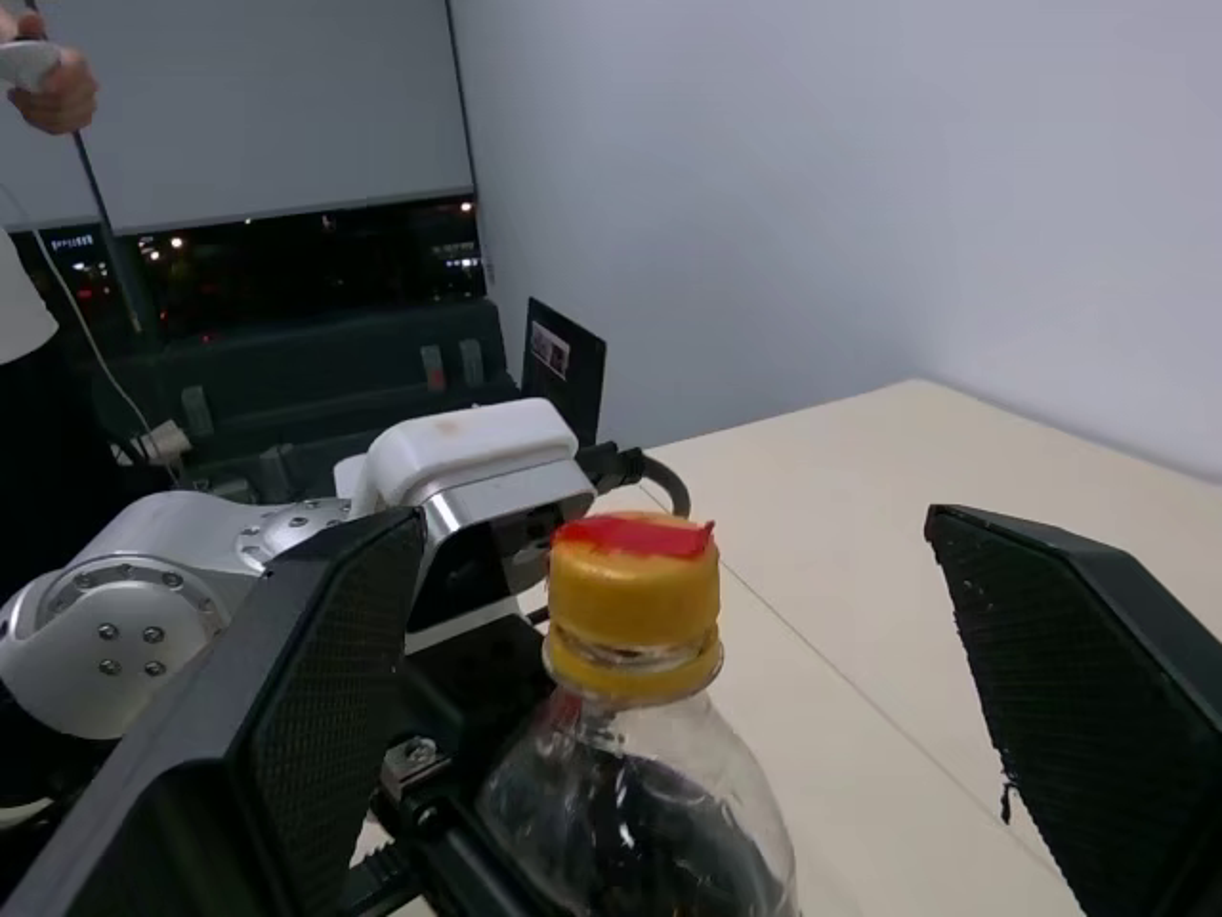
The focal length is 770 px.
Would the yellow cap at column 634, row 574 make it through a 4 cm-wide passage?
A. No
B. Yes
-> B
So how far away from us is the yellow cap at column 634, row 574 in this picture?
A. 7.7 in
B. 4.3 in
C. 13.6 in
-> B
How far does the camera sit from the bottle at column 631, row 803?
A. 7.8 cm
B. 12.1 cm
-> B
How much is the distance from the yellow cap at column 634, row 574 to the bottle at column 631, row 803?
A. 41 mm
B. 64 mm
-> A
